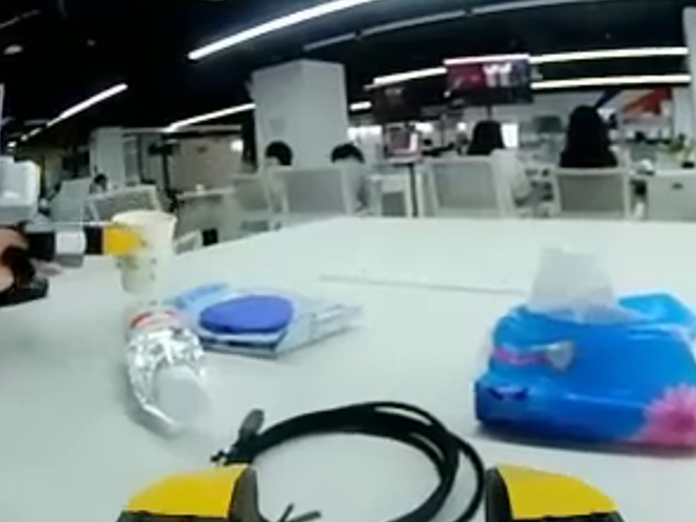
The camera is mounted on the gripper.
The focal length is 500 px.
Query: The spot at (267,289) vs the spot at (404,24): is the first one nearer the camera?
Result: yes
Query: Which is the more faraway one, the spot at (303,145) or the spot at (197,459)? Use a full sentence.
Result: Of the spot at (303,145) and the spot at (197,459), the more distant from the viewpoint is the spot at (303,145).
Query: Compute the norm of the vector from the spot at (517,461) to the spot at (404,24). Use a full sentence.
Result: As the crow flies, the spot at (517,461) to the spot at (404,24) is 209.7 inches.
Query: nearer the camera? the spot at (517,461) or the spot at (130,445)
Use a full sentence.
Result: From the camera's viewpoint, the closer of the spot at (517,461) and the spot at (130,445) is the spot at (517,461).
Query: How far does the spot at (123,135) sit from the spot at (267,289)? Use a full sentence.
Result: The direct distance between the spot at (267,289) and the spot at (123,135) works out to 198.8 inches.
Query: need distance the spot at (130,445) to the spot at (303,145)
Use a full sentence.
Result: The distance from the spot at (130,445) to the spot at (303,145) is 190.4 inches.
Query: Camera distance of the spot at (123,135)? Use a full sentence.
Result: From the viewpoint of this photo, the spot at (123,135) is 195.1 inches away.
